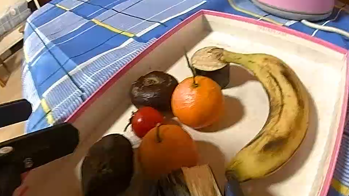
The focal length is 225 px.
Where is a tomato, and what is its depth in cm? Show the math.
Position in the image: (147, 121)
Endpoints: (131, 129), (158, 111)
Span in pixels = sqrt((158 - 131)^2 + (129 - 111)^2) = 32 px
Real span: about 2.4 cm
Depth = focal length * real span / span in pixels = 225 * 2.4 / 32 = 16.9 cm
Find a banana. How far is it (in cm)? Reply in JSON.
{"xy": [283, 111], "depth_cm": 14.5}
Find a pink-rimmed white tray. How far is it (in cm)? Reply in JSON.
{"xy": [333, 148], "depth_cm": 12.4}
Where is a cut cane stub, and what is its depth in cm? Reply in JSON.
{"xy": [212, 66], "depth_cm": 18.6}
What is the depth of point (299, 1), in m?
0.251
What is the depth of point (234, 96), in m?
0.195
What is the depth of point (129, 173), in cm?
13.5
